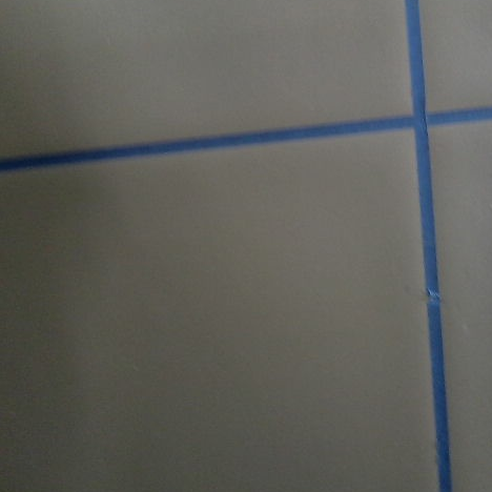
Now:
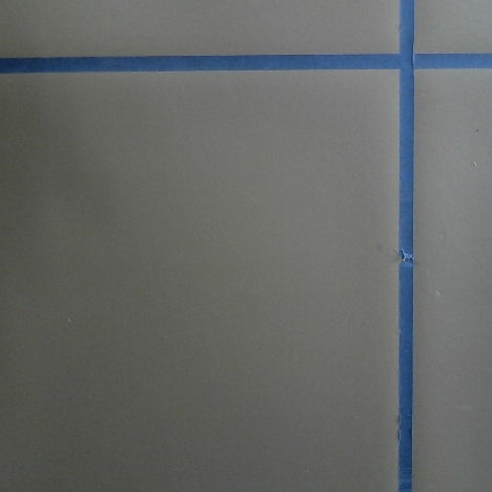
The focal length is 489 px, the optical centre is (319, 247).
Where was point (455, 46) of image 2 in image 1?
[464, 102]
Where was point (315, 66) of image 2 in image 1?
[338, 132]
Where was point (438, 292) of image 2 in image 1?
[466, 327]
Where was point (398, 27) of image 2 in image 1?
[410, 90]
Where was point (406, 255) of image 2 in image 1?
[432, 294]
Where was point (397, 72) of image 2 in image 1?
[412, 130]
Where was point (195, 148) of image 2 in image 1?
[237, 213]
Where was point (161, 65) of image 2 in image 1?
[204, 144]
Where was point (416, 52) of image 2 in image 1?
[428, 111]
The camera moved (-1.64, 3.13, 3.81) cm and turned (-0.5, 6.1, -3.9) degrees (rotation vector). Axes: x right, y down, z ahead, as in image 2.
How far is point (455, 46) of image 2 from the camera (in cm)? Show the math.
Same point in image 1: (464, 102)
Lens distortion: small
With the camera's turn undone = (464, 102) rotated by (0.5, -6.1, 3.9) degrees = (419, 109)
Parallax in y = 109 − 46 = 63 px
Pixels from centre = 109 − 247 = -138 px
Depth = (focal length × move down − pixels from centre × move ahead) / parallax = (489 × 3.13 − (-138) × 3.81) / 63 = (1530.57 − (-525.78)) / 63 = 2056.35 / 63 = 32.6 cm
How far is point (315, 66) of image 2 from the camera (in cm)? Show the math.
Same point in image 1: (338, 132)
Lens distortion: small
With the camera's turn undone = (338, 132) rotated by (0.5, -6.1, 3.9) degrees = (294, 127)
Parallax in y = 127 − 66 = 61 px
Pixels from centre = 127 − 247 = -120 px
Depth = (focal length × move down − pixels from centre × move ahead) / parallax = (489 × 3.13 − (-120) × 3.81) / 61 = (1530.57 − (-457.2)) / 61 = 1987.77 / 61 = 32.6 cm
